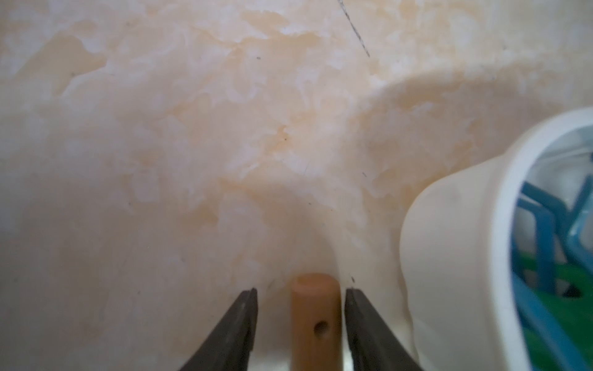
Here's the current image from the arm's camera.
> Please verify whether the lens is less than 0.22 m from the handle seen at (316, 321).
yes
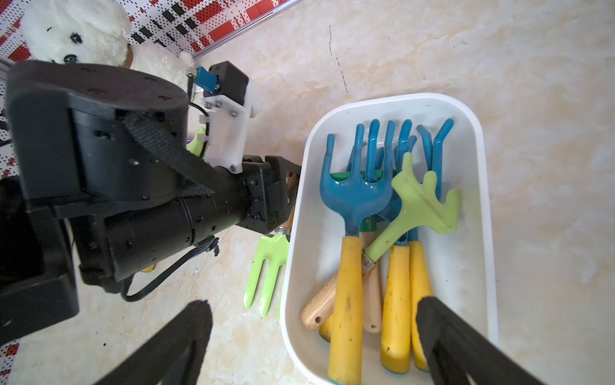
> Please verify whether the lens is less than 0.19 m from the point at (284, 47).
no
